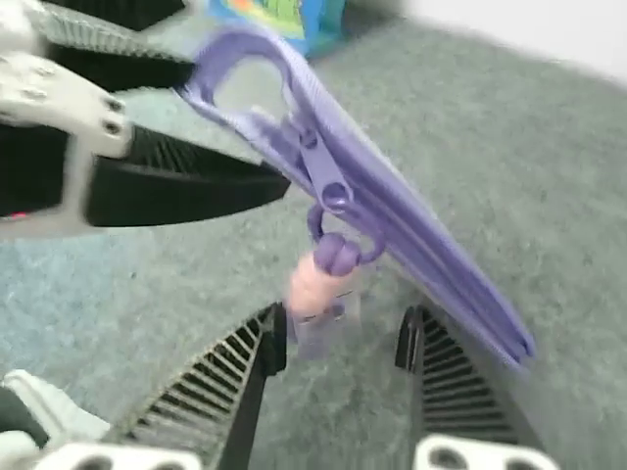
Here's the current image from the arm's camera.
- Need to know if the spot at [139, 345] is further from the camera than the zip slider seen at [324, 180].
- yes
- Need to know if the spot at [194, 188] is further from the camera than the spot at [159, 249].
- no
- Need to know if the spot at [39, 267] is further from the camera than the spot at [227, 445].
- yes
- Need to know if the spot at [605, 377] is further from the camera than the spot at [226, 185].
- yes
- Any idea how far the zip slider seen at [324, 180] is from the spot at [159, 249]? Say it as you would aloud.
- ten inches
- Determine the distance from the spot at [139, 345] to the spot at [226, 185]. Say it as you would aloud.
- eight inches
